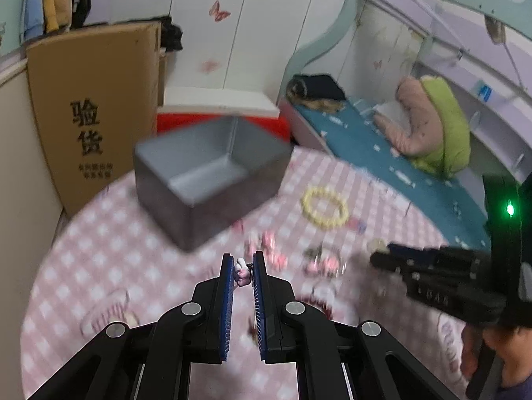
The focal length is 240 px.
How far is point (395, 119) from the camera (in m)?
1.29
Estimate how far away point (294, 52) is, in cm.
133.8
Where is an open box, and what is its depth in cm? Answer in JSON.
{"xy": [206, 178], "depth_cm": 29.9}
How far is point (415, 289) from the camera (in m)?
0.14
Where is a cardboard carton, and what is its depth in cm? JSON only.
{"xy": [96, 106], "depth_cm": 65.8}
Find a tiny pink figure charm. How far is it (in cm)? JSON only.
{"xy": [241, 274], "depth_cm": 12.4}
